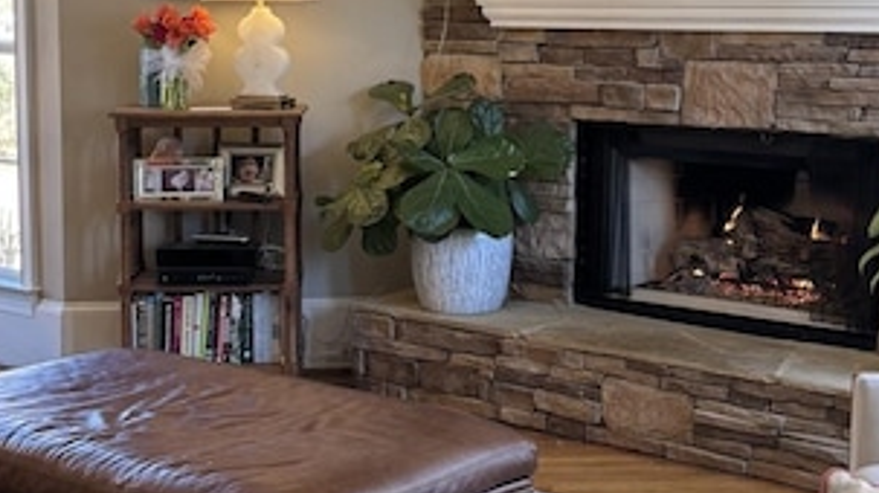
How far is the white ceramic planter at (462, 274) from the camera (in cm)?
524.2
